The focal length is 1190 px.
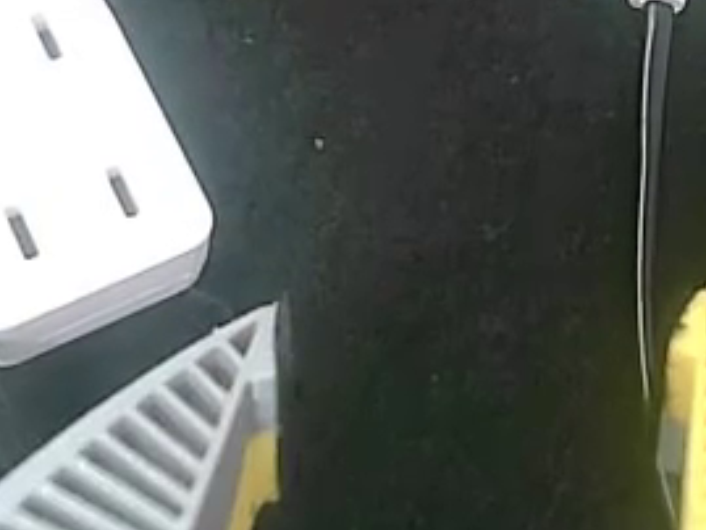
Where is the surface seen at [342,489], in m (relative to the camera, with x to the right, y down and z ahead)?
(-0.001, 0.029, 0.163)

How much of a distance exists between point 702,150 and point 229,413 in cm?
10.8

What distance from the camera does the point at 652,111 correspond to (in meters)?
0.190

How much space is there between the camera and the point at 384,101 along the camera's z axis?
0.180 metres

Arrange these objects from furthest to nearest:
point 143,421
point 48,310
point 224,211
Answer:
point 224,211 → point 48,310 → point 143,421

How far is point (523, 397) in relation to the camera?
172 millimetres

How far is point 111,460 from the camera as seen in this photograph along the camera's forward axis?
10.5 cm

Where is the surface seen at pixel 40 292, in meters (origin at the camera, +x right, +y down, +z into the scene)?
(-0.036, 0.003, 0.142)

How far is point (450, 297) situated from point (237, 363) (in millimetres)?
59

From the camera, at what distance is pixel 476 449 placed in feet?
0.553

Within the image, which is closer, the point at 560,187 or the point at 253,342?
the point at 253,342

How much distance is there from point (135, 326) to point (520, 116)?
6.7cm

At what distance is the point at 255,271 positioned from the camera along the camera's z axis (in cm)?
16.8

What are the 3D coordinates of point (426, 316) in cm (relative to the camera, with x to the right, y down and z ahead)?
(1.1, 0.7, 17.2)

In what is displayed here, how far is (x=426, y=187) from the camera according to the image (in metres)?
0.177

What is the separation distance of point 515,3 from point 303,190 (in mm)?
49

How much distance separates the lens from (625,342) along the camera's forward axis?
0.178 meters

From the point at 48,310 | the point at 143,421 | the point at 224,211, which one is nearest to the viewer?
the point at 143,421

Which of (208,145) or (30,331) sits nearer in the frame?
(30,331)

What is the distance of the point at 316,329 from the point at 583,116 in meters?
0.056

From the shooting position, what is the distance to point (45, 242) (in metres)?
0.144

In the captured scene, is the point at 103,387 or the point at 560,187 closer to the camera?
the point at 103,387
